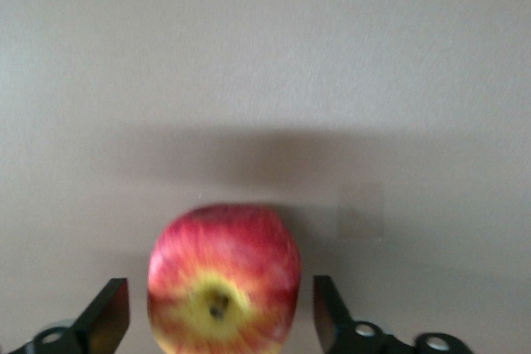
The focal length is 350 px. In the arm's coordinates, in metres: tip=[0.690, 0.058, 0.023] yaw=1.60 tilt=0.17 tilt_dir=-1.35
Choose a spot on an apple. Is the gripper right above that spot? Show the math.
Apple: pixel (225, 262)
Going straight down, the gripper lands at: (222, 288)
Gap right in the picture ≈ 0.009 m
Gap up in the picture ≈ 0.026 m
Picture right, in the arm's axes = (cos(yaw), sin(yaw)) = (cos(1.60), sin(1.60)) = (-0.029, 1.000)
Picture up, in the arm's axes = (-sin(yaw), cos(yaw)) = (-1.000, -0.029)
Move = gap right × picture right + gap up × picture up = 0.009 × (-0.029, 1.000) + 0.026 × (-1.000, -0.029) = (-0.026, 0.008) m
New position = tip + move = (0.690, 0.058) + (-0.026, 0.008) = (0.664, 0.066) m
Length of the move = √((-0.026)² + 0.008²) = 0.027 m
Lined up (within 0.02 m)? 0.027 ≥ 0.02, so no
